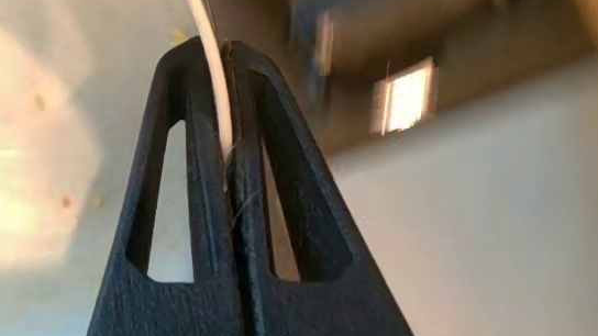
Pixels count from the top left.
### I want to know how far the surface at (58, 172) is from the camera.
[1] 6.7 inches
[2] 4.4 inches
1

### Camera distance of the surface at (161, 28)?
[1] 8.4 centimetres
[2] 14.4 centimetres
2

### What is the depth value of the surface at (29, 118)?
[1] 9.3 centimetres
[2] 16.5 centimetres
2

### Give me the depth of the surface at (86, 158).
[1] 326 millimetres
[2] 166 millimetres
2

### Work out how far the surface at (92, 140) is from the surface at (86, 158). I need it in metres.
0.006 metres

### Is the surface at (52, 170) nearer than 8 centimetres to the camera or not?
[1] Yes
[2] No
2

